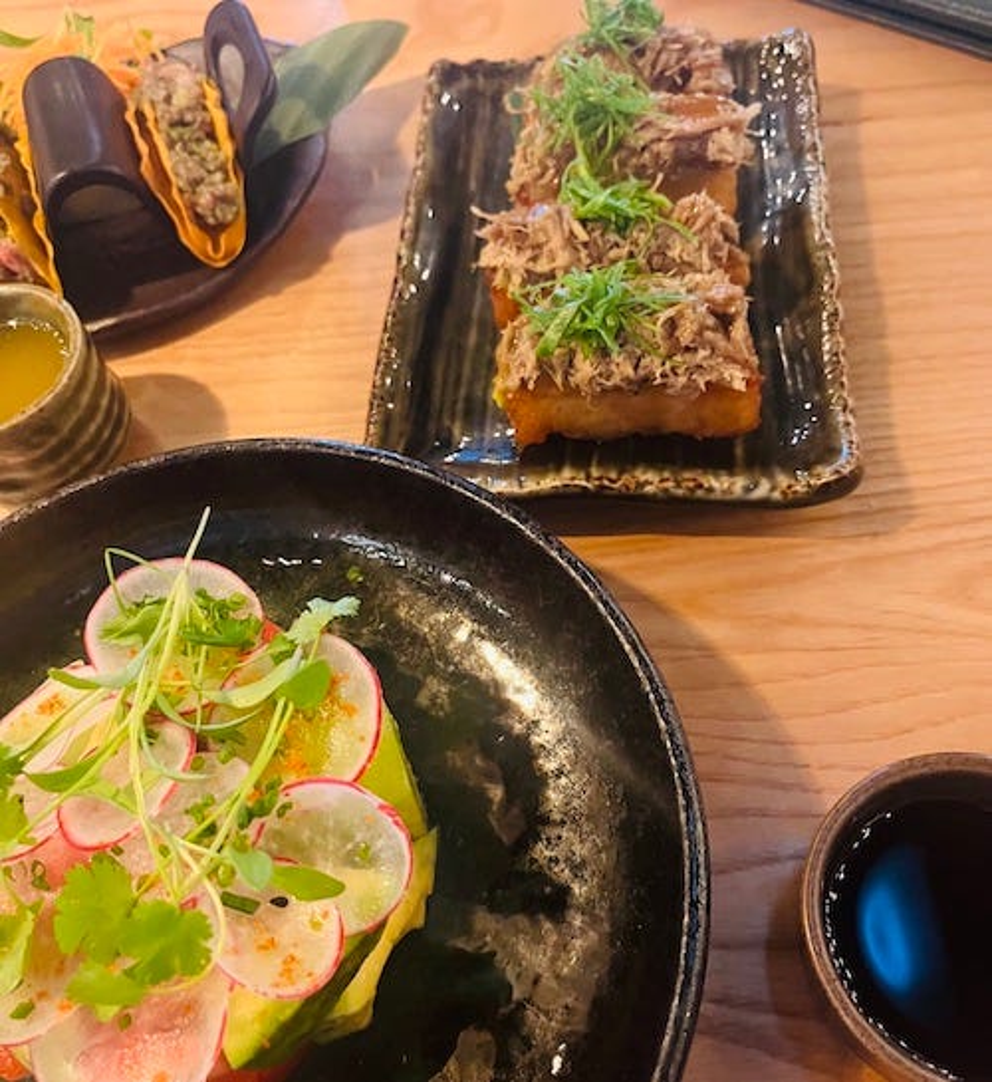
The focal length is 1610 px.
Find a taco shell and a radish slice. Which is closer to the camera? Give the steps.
Taco shell: at (191, 159), depth ~ 49.7 cm
Radish slice: at (157, 588), depth ~ 40.1 cm
Comparison: 40.1 < 49.7
Closer to the camera: radish slice
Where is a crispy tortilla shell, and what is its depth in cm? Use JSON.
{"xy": [171, 189], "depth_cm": 49.9}
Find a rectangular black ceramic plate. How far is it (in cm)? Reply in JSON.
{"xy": [635, 465], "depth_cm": 44.5}
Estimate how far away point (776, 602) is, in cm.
43.0
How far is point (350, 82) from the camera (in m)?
0.527
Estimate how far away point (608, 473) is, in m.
0.441
